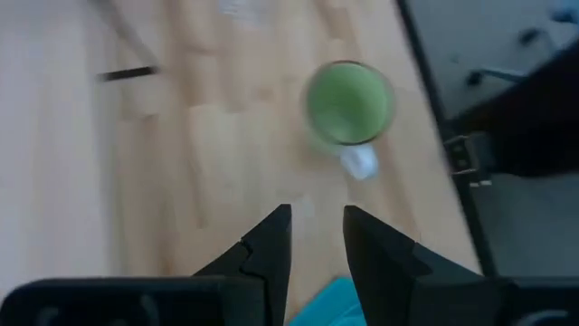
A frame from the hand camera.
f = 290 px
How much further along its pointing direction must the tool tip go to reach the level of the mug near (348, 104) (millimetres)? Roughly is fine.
Approx. 263 mm.
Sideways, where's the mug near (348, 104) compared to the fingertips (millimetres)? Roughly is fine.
Right 57 mm.
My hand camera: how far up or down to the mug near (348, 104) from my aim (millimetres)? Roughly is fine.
Up 4 mm.
